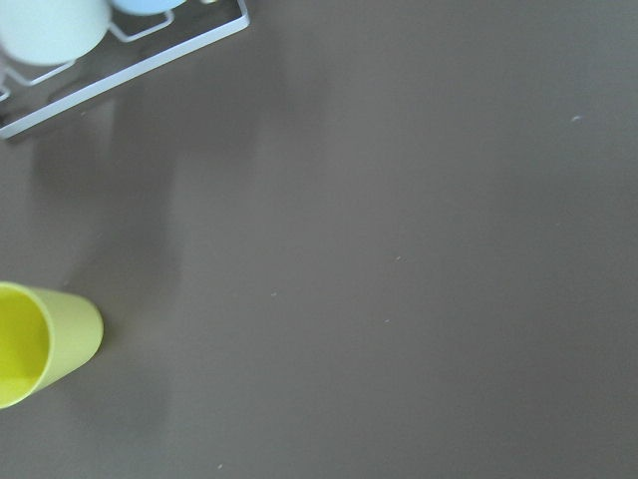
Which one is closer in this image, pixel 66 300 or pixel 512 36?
pixel 66 300

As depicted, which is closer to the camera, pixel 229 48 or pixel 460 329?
pixel 460 329

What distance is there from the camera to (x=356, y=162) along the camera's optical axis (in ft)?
1.209

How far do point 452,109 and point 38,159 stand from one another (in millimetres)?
338

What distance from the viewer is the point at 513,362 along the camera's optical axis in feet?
1.147

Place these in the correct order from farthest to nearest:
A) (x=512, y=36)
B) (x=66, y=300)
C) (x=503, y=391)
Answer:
(x=512, y=36) → (x=503, y=391) → (x=66, y=300)

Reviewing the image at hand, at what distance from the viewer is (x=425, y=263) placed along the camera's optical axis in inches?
14.14

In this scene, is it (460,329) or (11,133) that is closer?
(460,329)

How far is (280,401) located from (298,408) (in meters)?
0.015

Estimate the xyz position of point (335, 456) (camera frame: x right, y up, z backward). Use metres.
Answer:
(0.012, -0.161, -0.348)

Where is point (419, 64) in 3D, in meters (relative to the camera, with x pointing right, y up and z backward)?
(0.080, 0.143, -0.374)

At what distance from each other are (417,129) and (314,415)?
236 mm

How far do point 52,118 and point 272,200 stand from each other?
0.645ft

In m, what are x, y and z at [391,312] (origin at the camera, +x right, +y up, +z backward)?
(0.055, -0.054, -0.357)

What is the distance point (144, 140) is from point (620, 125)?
380mm

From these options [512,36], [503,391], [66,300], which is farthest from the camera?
[512,36]

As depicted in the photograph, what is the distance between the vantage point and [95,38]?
30.5 centimetres

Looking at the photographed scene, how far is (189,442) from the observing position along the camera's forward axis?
0.353 meters

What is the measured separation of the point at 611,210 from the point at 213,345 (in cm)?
32.5

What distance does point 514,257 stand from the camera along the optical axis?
35.7 centimetres

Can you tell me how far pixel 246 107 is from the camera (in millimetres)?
377

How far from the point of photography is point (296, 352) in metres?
0.357

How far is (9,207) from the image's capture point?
14.82 inches
